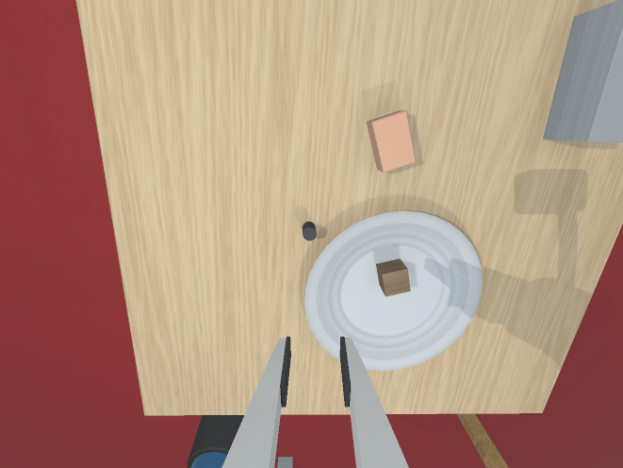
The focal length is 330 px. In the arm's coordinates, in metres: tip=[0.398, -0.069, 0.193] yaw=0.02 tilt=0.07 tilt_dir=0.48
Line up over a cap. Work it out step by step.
Cap: at (309, 231)
Where the gripper would land: (301, 208)
Gap right in the image ≈ 0.009 m
Gap up in the image ≈ -0.022 m
Image right, in the arm's axes = (cos(yaw), sin(yaw)) = (cos(0.02), sin(0.02)) = (1.000, 0.020)
Image up, in the arm's axes = (-sin(yaw), cos(yaw)) = (-0.020, 1.000)
Move = gap right × image right + gap up × image up = 0.009 × (1.000, 0.020) + (-0.022) × (-0.020, 1.000) = (0.009, -0.022) m
New position = tip + move = (0.398, -0.069) + (0.009, -0.022) = (0.407, -0.091) m
Length of the move = √(0.009² + (-0.022)²) = 0.024 m
Lined up already (within 0.02 m)? 0.024 ≥ 0.02, so no
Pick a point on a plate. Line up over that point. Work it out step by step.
Plate: at (401, 317)
Where the gripper would land: (301, 208)
Gap right in the image ≈ 0.145 m
Gap up in the image ≈ -0.166 m
Image right, in the arm's axes = (cos(yaw), sin(yaw)) = (cos(0.02), sin(0.02)) = (1.000, 0.020)
Image up, in the arm's axes = (-sin(yaw), cos(yaw)) = (-0.020, 1.000)
Move = gap right × image right + gap up × image up = 0.145 × (1.000, 0.020) + (-0.166) × (-0.020, 1.000) = (0.148, -0.163) m
New position = tip + move = (0.398, -0.069) + (0.148, -0.163) = (0.546, -0.232) m
Length of the move = √(0.148² + (-0.163)²) = 0.220 m
Lined up already (within 0.02 m)? 0.220 ≥ 0.02, so no
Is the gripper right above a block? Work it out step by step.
Block: at (391, 141)
Where the gripper would land: (301, 208)
Gap right in the image ≈ 0.100 m
Gap up in the image ≈ 0.084 m
Image right, in the arm's axes = (cos(yaw), sin(yaw)) = (cos(0.02), sin(0.02)) = (1.000, 0.020)
Image up, in the arm's axes = (-sin(yaw), cos(yaw)) = (-0.020, 1.000)
Move = gap right × image right + gap up × image up = 0.100 × (1.000, 0.020) + 0.084 × (-0.020, 1.000) = (0.098, 0.086) m
New position = tip + move = (0.398, -0.069) + (0.098, 0.086) = (0.496, 0.017) m
Length of the move = √(0.098² + 0.086²) = 0.130 m
Lined up (within 0.02 m)? 0.130 ≥ 0.02, so no
